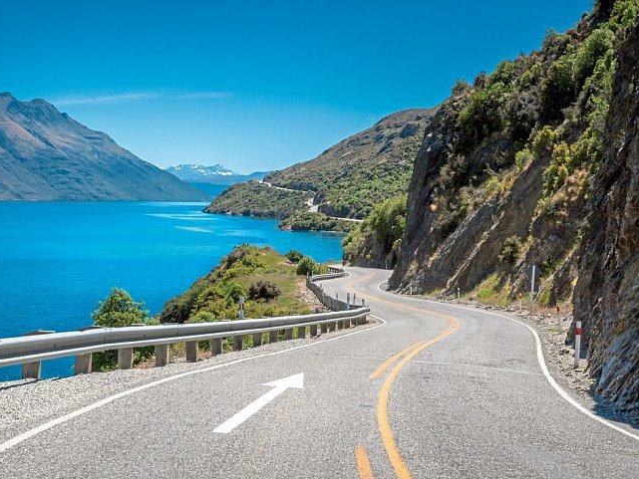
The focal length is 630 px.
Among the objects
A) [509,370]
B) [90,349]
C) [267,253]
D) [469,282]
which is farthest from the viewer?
[267,253]

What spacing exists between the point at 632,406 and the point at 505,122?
44239mm

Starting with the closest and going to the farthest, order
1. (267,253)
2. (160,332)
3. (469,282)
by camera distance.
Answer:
(160,332)
(469,282)
(267,253)

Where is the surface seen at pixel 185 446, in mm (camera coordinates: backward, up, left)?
(-5989, -1986, 1280)

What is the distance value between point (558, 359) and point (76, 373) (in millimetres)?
11773

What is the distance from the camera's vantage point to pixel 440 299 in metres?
42.2

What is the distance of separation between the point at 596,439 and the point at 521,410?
4.83ft

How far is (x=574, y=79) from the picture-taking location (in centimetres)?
4440

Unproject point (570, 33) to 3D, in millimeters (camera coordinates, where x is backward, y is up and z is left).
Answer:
(-51348, 16785, -20429)

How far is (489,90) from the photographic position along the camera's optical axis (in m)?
54.3

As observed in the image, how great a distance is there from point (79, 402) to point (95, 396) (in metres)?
0.39

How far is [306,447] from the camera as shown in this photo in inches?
244

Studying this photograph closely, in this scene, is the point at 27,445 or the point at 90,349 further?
the point at 90,349

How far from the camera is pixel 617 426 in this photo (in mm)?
8365

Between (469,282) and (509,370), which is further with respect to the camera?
(469,282)

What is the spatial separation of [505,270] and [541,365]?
23.8 m

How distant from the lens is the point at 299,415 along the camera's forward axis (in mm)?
7610

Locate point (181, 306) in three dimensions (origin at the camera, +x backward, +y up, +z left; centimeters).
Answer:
(-5258, -562, 1157)

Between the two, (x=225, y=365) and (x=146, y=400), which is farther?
(x=225, y=365)

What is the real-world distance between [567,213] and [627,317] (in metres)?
23.2

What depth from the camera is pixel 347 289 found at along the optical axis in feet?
166

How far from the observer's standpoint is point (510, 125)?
5002 cm

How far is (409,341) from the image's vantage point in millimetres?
18417
